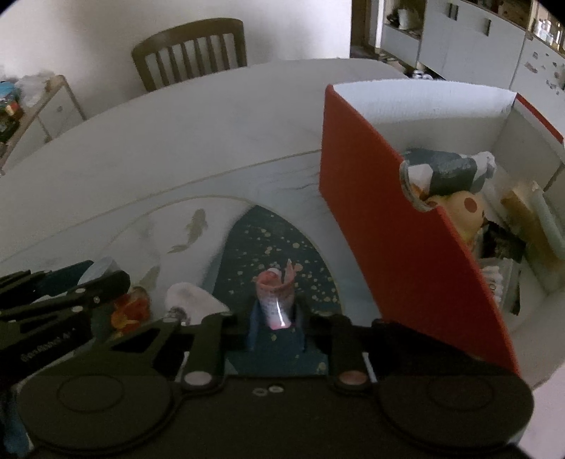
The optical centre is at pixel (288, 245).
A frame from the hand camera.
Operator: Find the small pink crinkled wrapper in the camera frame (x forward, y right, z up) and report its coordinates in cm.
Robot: (13.2, -0.1, -2.7)
